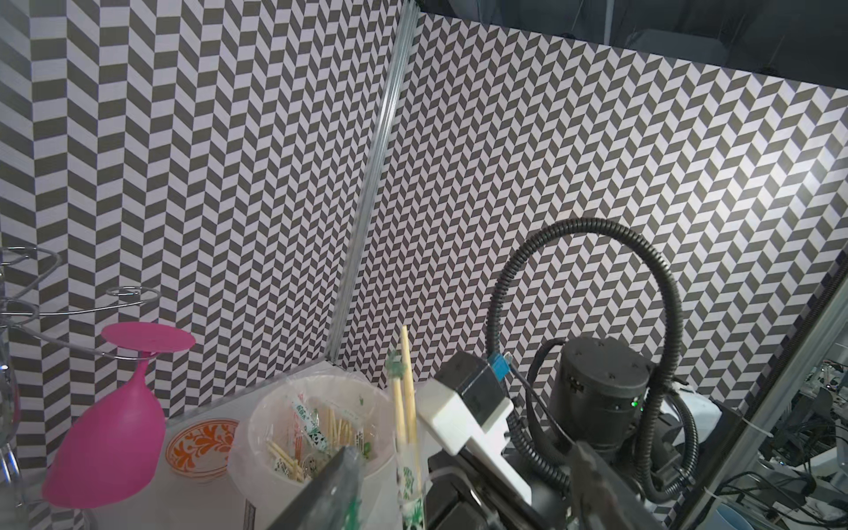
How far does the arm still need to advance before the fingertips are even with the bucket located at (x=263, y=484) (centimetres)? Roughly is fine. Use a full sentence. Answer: In the pointing direction, the distance still to close between the jaws and the bucket located at (x=263, y=484) is 13 cm.
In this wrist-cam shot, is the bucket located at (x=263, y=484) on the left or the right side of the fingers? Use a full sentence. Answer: Horizontally, the bucket located at (x=263, y=484) is offset from the gripper to the left.
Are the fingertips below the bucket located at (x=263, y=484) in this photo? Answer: No.
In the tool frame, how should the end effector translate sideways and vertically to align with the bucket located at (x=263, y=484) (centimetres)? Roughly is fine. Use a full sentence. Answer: In the end effector's frame, pointing the fingers straight at the bucket located at (x=263, y=484) calls for a shift of 20 cm to the left and 24 cm down.
